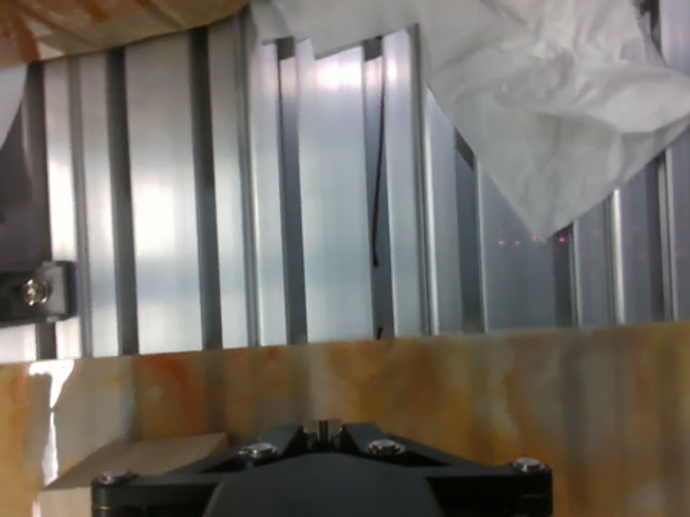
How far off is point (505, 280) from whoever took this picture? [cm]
I'd estimate 28.8 centimetres.
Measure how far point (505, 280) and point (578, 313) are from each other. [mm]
They're about 34 millimetres apart.
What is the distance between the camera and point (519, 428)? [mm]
Looks like 288 millimetres.
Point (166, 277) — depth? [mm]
I'd estimate 301 millimetres.
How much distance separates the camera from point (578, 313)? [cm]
Close to 28.6 centimetres.
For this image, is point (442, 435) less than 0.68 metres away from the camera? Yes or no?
Yes.
